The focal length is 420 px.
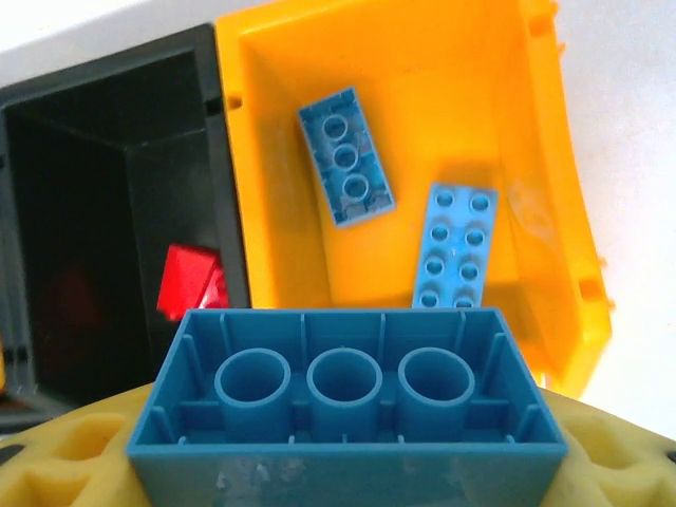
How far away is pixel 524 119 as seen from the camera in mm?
154

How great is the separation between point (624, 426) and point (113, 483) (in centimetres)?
7.9

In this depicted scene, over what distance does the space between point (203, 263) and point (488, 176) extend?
159 millimetres

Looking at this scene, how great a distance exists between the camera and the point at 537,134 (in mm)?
141

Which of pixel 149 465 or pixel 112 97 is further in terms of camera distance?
pixel 112 97

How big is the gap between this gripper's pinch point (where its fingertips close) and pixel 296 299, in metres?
0.086

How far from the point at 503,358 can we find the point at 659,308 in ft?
0.543

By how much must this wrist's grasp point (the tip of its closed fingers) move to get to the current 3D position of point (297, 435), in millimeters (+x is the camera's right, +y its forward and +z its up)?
(-9, -15, -1)

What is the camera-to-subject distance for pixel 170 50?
0.170 meters

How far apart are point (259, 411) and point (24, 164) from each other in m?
0.198

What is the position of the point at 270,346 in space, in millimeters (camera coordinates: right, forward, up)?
(-14, 87, -20)

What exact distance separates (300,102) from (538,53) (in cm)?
11.5

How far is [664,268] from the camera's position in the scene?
194 mm

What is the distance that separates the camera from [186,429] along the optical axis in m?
0.075

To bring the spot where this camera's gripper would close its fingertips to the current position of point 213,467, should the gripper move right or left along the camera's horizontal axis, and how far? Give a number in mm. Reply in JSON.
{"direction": "left", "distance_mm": 18}

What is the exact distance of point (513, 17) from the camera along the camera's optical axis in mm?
145

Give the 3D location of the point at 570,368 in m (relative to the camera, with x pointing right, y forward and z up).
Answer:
(0.084, 0.147, -0.041)

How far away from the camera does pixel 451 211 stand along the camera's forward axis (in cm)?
19.8

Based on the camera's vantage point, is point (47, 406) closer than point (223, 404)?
No

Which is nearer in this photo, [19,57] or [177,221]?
[177,221]

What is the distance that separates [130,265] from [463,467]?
24.2cm

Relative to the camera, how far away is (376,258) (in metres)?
0.223

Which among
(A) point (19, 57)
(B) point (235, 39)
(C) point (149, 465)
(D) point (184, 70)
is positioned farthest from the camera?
(A) point (19, 57)

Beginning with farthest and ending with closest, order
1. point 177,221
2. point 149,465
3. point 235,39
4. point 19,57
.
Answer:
point 19,57 > point 177,221 > point 235,39 > point 149,465

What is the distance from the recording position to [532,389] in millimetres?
71

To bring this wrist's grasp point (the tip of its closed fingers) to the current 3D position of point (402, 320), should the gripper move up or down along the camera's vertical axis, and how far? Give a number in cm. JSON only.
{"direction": "up", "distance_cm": 2.0}

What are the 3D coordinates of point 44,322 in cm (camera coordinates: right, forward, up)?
(-13.7, 19.4, -3.3)
